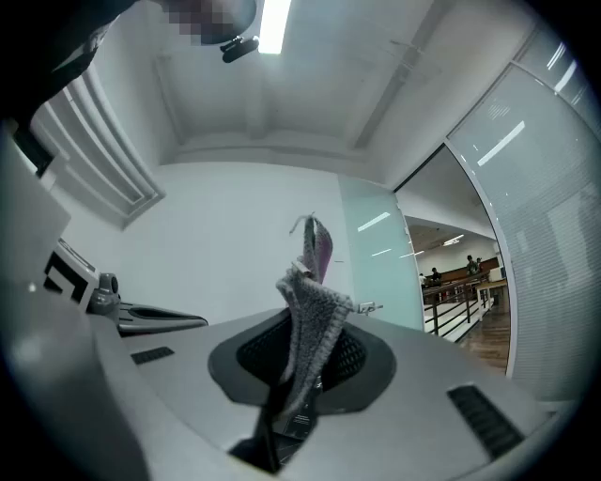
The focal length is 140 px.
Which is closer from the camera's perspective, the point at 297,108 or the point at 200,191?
the point at 200,191

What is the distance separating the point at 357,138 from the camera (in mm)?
2045

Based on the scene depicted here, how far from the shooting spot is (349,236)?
4.419 feet

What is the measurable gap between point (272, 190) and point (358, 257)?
1064 millimetres

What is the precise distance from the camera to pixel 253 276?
3.492 feet

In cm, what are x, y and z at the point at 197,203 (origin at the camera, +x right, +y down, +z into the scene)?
(-100.3, -34.1, 114.6)

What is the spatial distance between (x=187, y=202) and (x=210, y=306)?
0.990 m

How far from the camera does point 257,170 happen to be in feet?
4.628

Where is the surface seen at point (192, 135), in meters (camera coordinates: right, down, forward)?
(-1.738, -1.619, 1.580)

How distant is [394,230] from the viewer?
4.810ft

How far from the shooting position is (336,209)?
1.444 metres

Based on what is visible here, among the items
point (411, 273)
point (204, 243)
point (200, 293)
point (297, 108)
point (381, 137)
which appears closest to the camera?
point (200, 293)

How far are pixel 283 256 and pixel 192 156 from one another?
1.879m

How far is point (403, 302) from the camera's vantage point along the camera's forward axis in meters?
1.179

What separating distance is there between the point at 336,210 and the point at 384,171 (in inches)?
46.67

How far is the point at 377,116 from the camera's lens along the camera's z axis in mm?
1702

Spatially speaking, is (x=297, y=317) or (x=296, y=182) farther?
(x=296, y=182)
